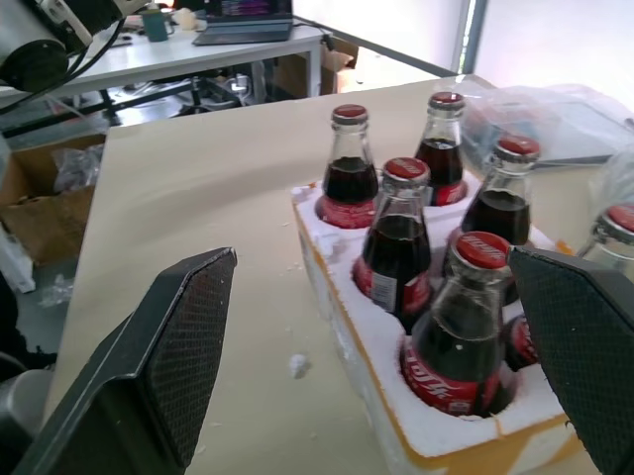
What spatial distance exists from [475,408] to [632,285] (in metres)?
0.154

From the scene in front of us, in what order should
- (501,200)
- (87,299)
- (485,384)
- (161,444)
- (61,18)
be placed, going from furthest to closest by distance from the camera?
(87,299), (61,18), (501,200), (485,384), (161,444)

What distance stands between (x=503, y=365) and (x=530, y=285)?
0.163 metres

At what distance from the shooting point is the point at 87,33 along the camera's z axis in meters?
0.335

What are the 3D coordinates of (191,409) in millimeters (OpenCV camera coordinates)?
(-22, 31, 71)

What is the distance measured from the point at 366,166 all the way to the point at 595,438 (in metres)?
0.259

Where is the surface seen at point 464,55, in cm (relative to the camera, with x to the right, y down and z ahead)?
(42.8, -51.3, 108.6)

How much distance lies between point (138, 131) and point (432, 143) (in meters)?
0.616

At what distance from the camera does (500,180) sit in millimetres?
250

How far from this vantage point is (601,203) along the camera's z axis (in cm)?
45.0

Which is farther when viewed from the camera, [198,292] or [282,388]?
[282,388]

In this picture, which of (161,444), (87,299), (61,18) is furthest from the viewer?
(87,299)

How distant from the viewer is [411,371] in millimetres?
212

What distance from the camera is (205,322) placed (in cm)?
7.9

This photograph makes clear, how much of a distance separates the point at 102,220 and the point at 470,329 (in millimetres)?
495

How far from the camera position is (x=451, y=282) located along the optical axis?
0.592 feet

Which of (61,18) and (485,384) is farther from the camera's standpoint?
(61,18)

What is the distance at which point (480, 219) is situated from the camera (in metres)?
0.265

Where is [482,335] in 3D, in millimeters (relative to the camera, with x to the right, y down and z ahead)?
(80, 46, 182)

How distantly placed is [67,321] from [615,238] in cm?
44.8

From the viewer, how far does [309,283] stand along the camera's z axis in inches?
16.29

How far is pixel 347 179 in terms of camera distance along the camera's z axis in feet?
1.017

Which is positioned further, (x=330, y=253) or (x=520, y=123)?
(x=520, y=123)
